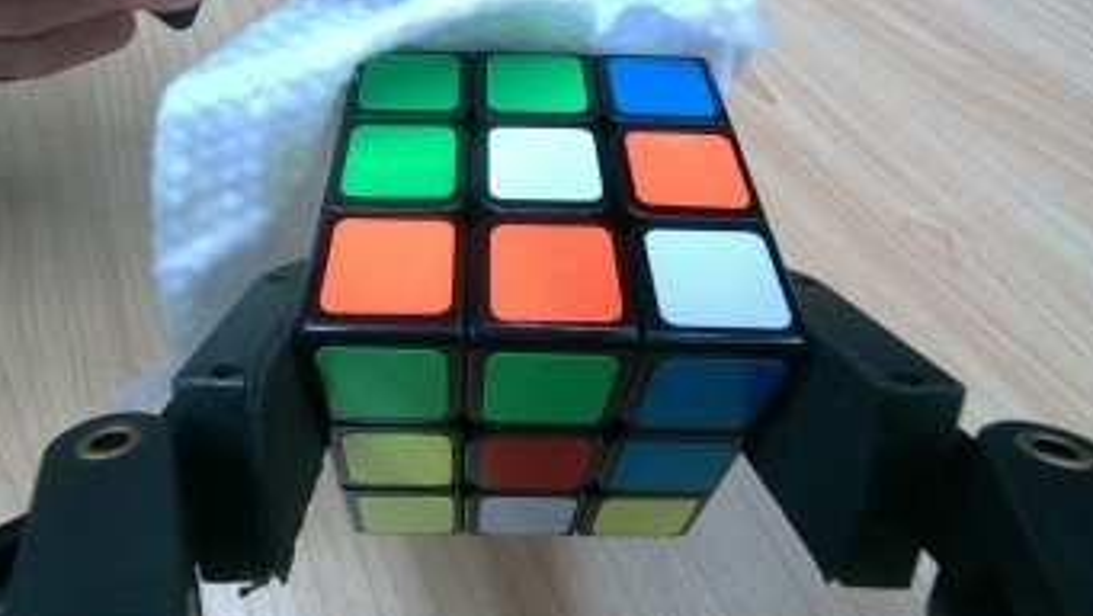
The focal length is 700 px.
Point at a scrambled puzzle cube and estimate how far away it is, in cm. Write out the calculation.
Location: (543, 261)
Opposite edges: (309, 293), (790, 293)
Apparent size = 790 - 309 = 481 px
Real size ~ 4.9 cm
Depth = focal length * real size / apparent size = 700 * 4.9 / 481 = 7.1 cm
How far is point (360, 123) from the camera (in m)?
0.089
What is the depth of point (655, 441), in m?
0.080
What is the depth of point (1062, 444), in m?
0.055
